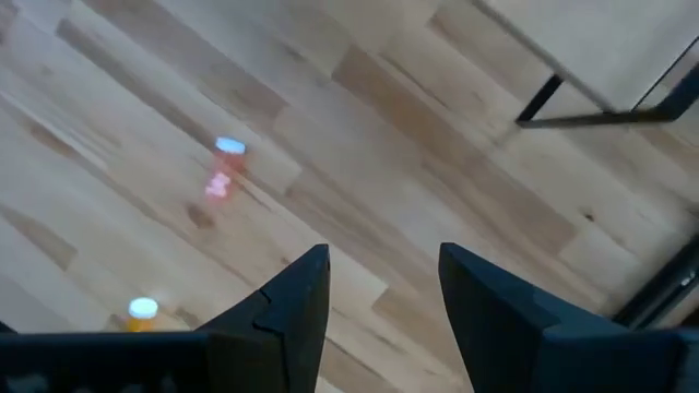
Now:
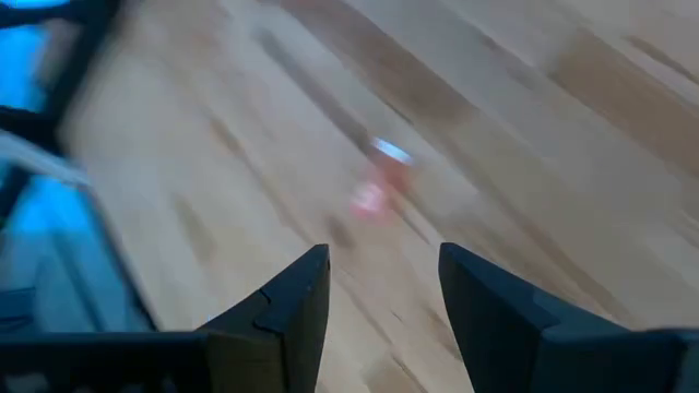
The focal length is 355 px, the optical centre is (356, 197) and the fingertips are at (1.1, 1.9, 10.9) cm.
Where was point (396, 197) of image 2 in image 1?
[242, 181]
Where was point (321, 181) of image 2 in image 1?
[175, 177]
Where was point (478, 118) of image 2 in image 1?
[288, 111]
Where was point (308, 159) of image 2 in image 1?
[157, 159]
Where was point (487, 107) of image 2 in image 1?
[295, 102]
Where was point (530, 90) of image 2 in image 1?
[324, 91]
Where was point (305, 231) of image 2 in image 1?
[170, 222]
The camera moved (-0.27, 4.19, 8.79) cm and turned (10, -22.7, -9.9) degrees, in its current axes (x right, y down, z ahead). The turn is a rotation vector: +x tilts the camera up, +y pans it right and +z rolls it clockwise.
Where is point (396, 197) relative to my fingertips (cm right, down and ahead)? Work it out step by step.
Same point in image 1: (242, 181)
Lens distortion: small
Without the rotation = (242, 181) rotated by (-10, 22.7, 9.9) degrees = (385, 236)
Parallax in y = 236 - 197 = 39 px
Pixels from centre = 236 - 197 = 39 px
Depth = (focal length · move down - pixels from centre · move ahead) / parallax = (355 · 4.19 - 39 · 8.79) / 39 = (1487.45 - 342.81) / 39 = 1144.64 / 39 = 29.3 cm
Right of the camera = (x - centre x) · depth / focal length = (396 - 356) · 29.3 / 355 = 3.3 cm
Down from the camera = (y - centre y) · depth / focal length = (197 - 197) · 29.3 / 355 = 0.0 cm
From the fingertips = (right, down, depth) - fingertips = (3.3, 0.0, 29.3) - (1.1, 1.9, 10.9) = (2.2, -1.9, 18.4) cm
Would the fingertips close on that exact spot? no
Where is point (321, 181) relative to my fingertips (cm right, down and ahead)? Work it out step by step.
Same point in image 1: (175, 177)
Lens distortion: small
Without the rotation = (175, 177) rotated by (-10, 22.7, 9.9) degrees = (329, 222)
Parallax in y = 222 - 181 = 41 px
Pixels from centre = 222 - 197 = 25 px
Depth = (focal length · move down - pixels from centre · move ahead) / parallax = (355 · 4.19 - 25 · 8.79) / 41 = (1487.45 - 219.75) / 41 = 1267.7 / 41 = 30.9 cm
Right of the camera = (x - centre x) · depth / focal length = (321 - 356) · 30.9 / 355 = -3.0 cm
Down from the camera = (y - centre y) · depth / focal length = (181 - 197) · 30.9 / 355 = -1.4 cm
From the fingertips = (right, down, depth) - fingertips = (-3.0, -1.4, 30.9) - (1.1, 1.9, 10.9) = (-4.1, -3.3, 20.0) cm
Would the fingertips close on that exact spot? no
